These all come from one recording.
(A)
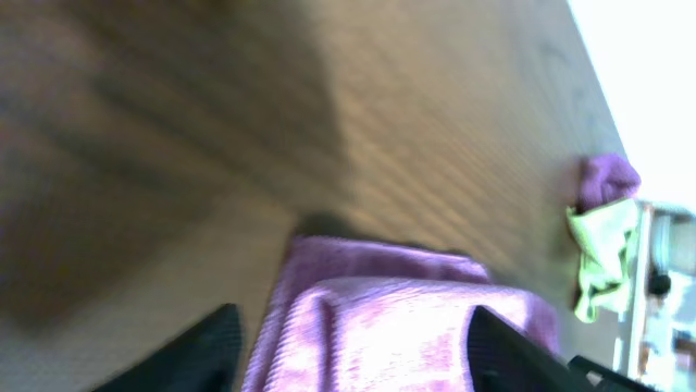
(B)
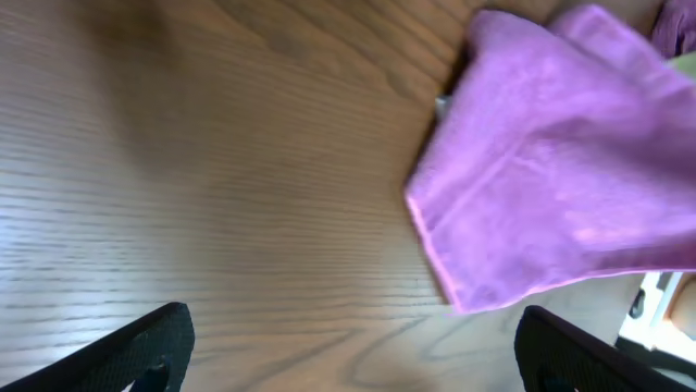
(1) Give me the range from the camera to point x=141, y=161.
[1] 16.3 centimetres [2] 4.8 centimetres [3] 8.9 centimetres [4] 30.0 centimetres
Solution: 1
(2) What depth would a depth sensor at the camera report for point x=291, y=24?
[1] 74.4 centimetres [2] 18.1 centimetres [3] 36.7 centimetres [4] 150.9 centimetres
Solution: 2
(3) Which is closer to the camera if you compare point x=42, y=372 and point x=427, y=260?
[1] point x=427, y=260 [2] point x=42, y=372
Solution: 2
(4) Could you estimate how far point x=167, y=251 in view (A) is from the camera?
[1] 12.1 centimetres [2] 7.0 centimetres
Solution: 1
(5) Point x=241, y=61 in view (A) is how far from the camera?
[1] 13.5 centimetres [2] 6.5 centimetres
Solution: 1
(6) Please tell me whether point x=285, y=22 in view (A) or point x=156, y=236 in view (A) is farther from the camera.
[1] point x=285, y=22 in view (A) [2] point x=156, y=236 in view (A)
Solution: 1
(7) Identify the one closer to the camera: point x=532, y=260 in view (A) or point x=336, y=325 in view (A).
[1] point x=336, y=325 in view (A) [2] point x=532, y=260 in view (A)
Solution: 1
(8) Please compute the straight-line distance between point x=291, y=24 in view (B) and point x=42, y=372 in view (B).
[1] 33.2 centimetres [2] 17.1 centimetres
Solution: 2
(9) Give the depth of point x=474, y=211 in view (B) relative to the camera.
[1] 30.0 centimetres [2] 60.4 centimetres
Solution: 1
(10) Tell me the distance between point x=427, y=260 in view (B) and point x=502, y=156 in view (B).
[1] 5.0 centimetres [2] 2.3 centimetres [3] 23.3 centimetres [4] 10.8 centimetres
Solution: 4
